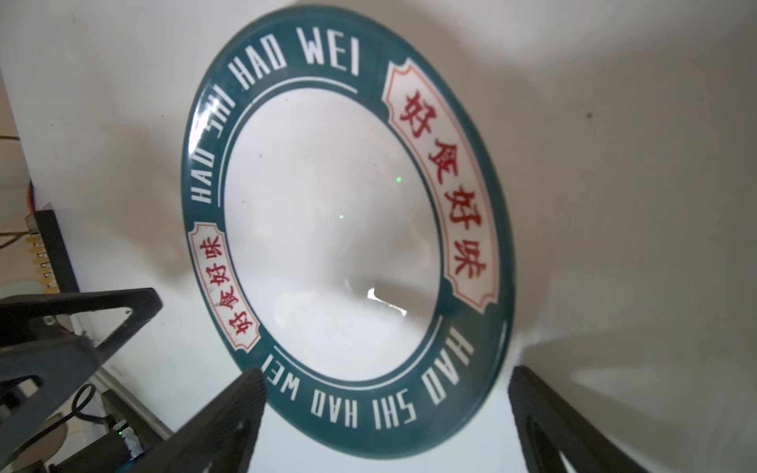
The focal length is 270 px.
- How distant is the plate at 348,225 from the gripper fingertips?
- roughly 6.1 centimeters
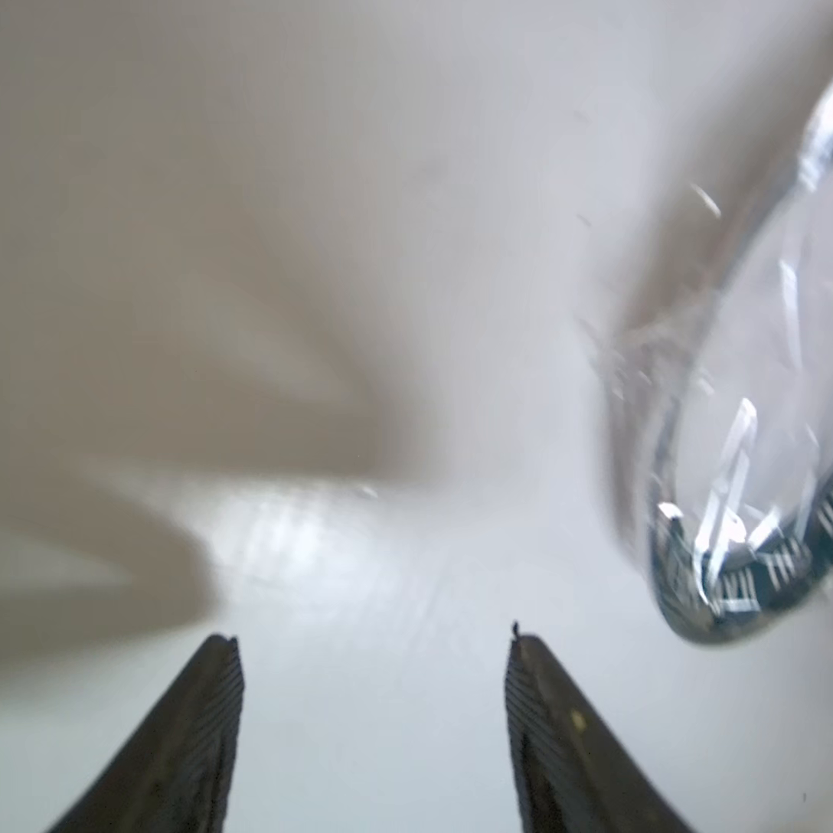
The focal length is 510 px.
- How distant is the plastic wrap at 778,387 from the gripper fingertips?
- roughly 16.2 centimeters
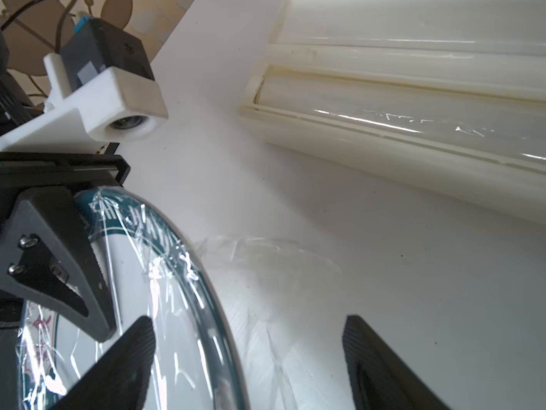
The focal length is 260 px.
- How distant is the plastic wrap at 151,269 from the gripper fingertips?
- roughly 5.0 centimeters
